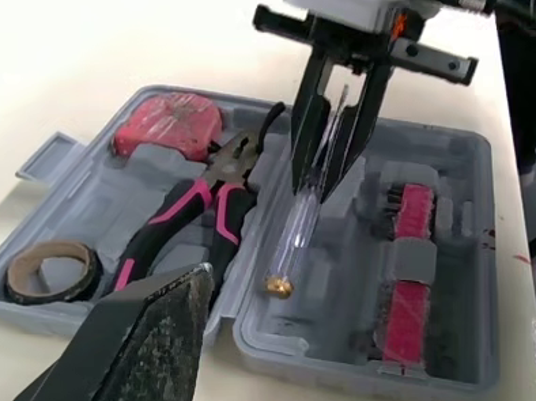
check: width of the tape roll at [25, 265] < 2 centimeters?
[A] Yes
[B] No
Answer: B
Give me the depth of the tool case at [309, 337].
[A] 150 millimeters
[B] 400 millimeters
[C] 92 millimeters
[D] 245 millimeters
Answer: D
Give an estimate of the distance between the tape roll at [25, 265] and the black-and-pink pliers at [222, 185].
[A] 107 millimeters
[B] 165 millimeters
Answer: A
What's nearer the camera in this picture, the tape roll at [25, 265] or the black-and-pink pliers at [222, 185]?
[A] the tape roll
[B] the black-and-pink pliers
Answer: A
